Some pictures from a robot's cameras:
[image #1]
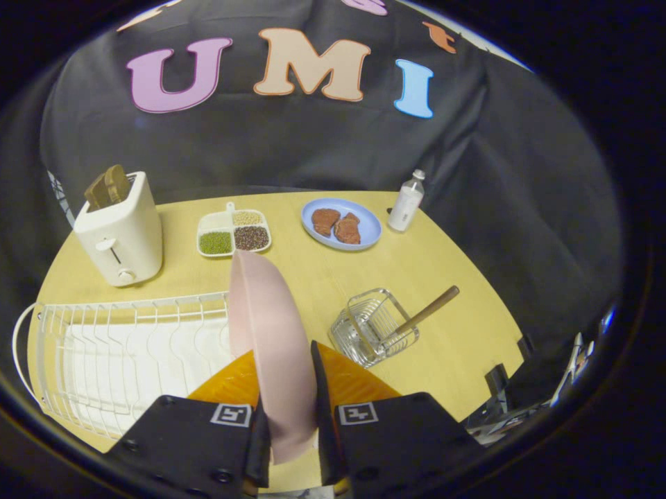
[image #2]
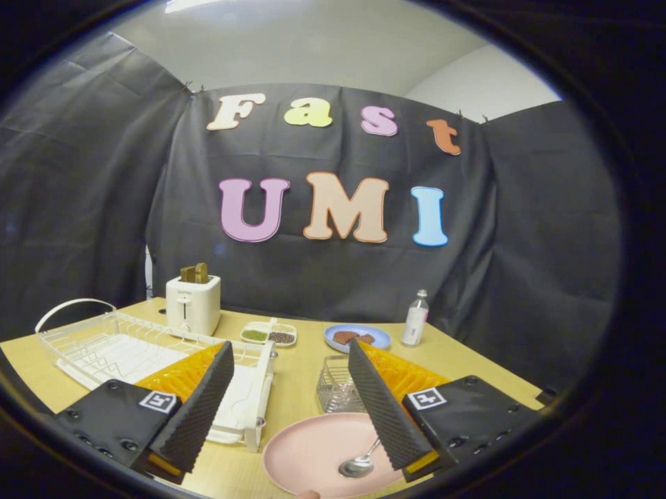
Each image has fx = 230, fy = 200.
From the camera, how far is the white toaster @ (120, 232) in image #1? 21.4 cm
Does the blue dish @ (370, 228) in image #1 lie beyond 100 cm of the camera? no
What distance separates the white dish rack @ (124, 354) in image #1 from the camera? 19.2 cm
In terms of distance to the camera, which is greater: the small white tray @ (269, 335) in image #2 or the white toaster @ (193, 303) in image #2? the small white tray
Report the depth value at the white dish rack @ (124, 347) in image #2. 28.9 cm
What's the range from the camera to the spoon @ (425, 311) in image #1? 25.8 cm
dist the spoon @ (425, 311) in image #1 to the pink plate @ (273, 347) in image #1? 22.7 cm
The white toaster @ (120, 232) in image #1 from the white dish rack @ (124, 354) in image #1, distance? 21.4 cm
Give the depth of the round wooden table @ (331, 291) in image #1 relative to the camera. 41.1 cm
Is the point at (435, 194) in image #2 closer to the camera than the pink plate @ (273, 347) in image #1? no
